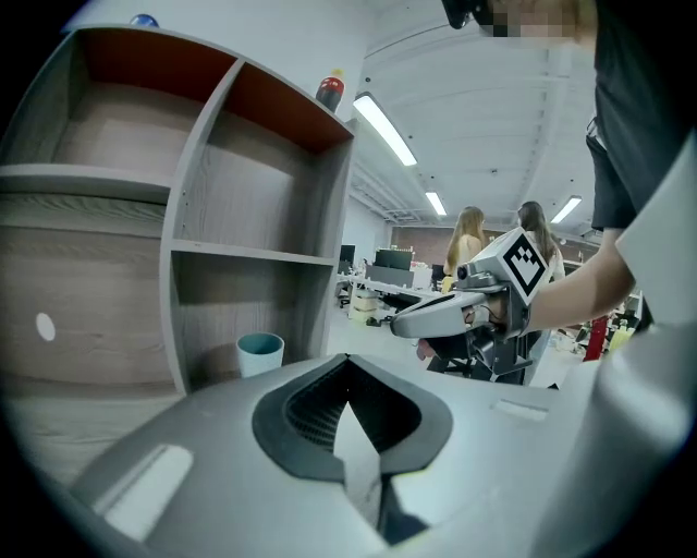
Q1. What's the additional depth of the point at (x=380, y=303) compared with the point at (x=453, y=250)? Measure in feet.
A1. 7.8 feet.

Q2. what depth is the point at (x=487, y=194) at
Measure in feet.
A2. 8.7 feet.

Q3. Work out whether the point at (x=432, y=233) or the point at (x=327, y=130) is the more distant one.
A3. The point at (x=432, y=233).

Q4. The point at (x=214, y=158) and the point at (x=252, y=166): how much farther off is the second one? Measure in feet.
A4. 0.2 feet.

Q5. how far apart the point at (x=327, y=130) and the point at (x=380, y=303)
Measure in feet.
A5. 11.7 feet.

